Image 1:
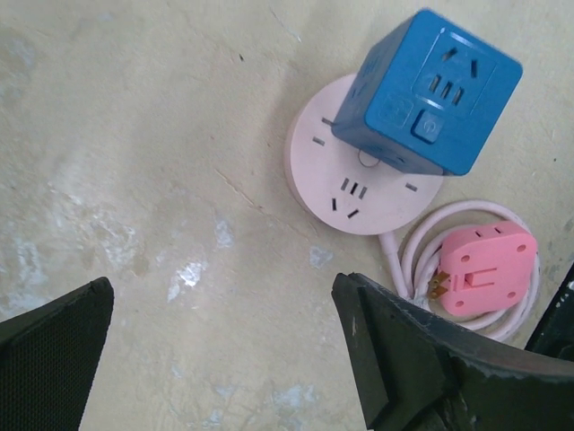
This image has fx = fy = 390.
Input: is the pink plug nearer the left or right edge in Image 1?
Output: right
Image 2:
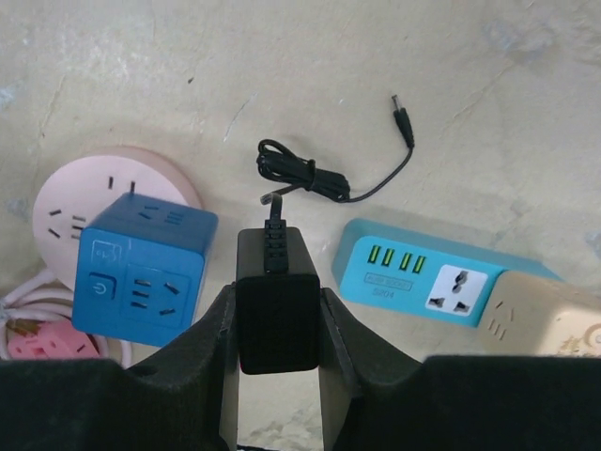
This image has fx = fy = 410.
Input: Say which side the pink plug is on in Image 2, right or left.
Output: left
